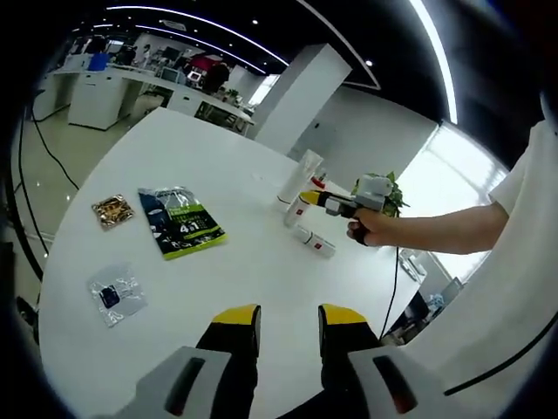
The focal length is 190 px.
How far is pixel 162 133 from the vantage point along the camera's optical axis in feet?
1.511

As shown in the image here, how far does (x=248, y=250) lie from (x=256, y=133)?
2690 millimetres

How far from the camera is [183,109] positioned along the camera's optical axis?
1592mm

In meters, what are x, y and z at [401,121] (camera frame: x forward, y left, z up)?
(2.253, -1.862, 1.631)

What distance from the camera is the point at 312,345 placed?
0.229 metres

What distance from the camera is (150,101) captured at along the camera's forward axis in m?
2.660

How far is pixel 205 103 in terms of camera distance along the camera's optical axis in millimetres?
1700

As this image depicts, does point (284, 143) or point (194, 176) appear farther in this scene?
point (284, 143)

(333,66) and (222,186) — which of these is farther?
(333,66)

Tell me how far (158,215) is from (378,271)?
70.1 cm

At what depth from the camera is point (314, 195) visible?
400 mm

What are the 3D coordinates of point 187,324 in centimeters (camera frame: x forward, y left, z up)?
(16.0, 11.0, -11.4)

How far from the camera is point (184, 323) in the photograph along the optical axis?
6.22 inches

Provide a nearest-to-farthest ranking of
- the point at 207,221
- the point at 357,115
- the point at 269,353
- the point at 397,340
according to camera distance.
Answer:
the point at 269,353
the point at 207,221
the point at 397,340
the point at 357,115

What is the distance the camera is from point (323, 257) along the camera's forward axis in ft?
1.492

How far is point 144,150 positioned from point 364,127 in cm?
330.8

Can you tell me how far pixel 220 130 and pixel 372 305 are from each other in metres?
1.019

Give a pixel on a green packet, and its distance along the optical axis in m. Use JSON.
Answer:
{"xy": [180, 221], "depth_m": 0.266}
